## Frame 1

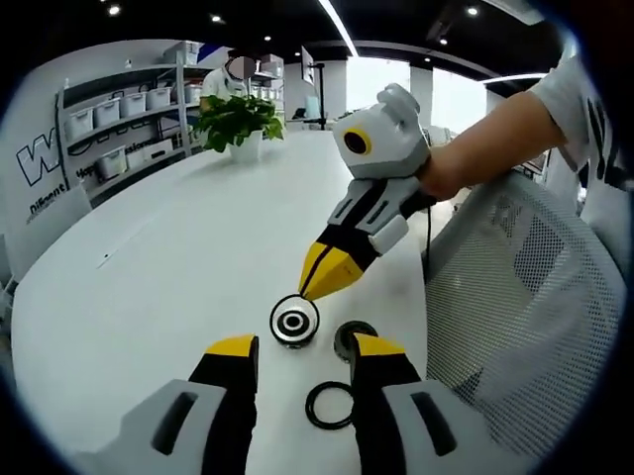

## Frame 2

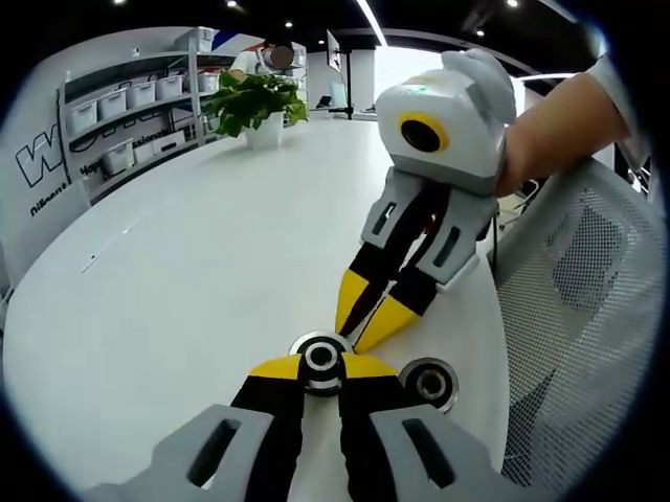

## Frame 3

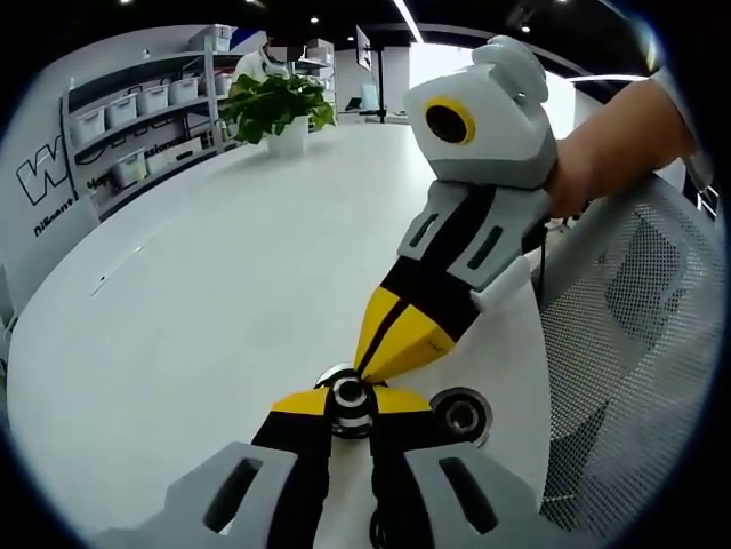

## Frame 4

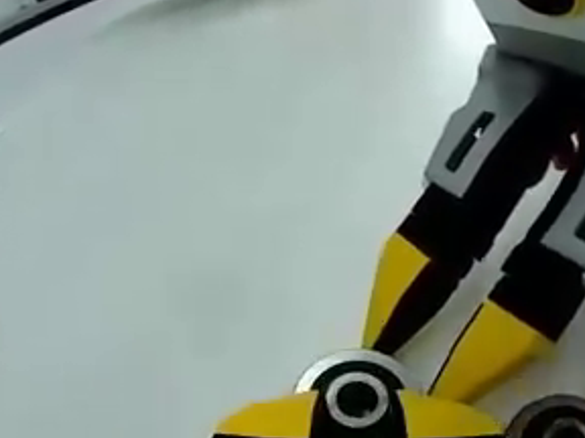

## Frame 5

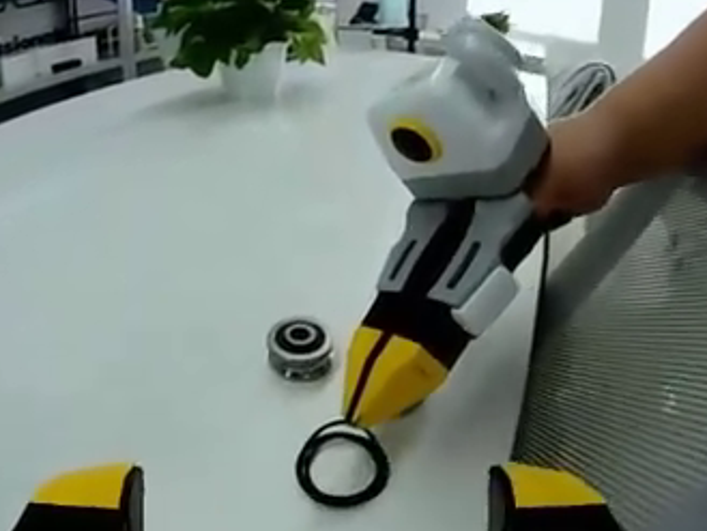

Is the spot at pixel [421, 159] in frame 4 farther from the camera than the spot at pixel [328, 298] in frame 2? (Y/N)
Y.
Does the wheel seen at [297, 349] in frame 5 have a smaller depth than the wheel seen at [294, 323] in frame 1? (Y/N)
N.
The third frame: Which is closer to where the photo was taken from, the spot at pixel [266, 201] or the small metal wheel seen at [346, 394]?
The small metal wheel seen at [346, 394].
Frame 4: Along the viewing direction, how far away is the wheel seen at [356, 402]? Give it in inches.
5.1 inches.
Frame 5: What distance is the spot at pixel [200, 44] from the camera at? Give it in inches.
31.2 inches.
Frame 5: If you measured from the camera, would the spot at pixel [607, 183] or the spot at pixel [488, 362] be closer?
The spot at pixel [607, 183].
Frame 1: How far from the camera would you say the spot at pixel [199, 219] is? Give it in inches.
15.9 inches.
